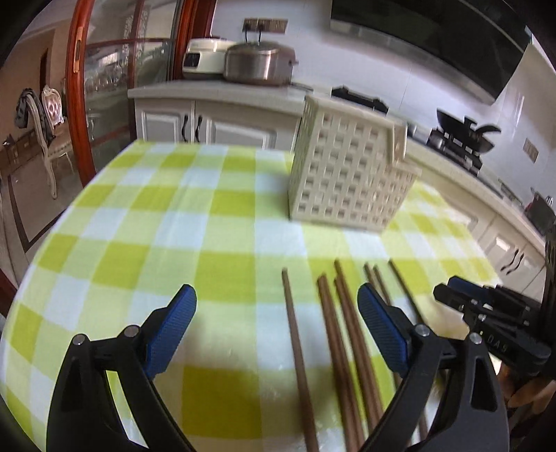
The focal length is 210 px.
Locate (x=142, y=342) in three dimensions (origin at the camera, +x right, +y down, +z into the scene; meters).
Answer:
(-0.054, 0.046, 0.065)

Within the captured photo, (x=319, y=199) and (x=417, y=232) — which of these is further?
(x=417, y=232)

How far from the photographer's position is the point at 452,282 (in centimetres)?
17.2

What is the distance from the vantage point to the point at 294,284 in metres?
0.201

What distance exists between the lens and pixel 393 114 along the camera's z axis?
0.862 metres

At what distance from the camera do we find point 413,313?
7.48 inches

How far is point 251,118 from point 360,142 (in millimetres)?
501

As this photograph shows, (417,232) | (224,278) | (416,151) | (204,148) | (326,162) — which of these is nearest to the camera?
(224,278)

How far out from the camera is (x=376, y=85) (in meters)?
0.812

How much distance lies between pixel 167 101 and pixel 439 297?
0.929 m

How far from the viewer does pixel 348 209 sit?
25.2cm

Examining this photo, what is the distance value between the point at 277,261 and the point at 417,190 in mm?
441

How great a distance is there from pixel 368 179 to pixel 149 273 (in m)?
0.251

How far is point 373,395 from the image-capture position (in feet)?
0.402

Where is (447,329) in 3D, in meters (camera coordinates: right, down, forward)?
(0.204, 0.120, 0.175)

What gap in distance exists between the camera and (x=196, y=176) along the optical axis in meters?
0.310

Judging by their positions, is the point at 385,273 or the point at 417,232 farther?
the point at 417,232
